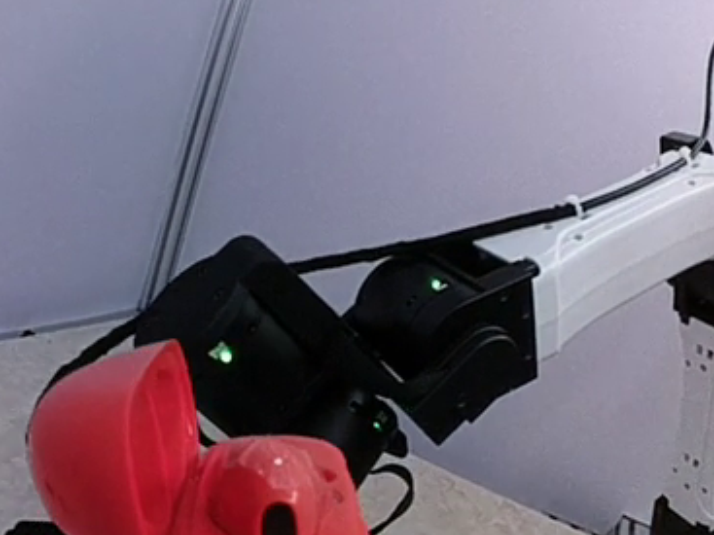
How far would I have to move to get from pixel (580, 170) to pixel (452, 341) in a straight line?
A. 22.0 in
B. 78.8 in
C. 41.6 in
A
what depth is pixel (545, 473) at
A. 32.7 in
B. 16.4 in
A
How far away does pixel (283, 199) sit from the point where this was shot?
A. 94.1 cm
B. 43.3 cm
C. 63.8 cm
A
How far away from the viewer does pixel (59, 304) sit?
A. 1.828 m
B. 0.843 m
B
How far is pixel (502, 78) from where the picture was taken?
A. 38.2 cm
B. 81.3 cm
B
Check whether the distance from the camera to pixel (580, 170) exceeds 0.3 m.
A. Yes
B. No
A
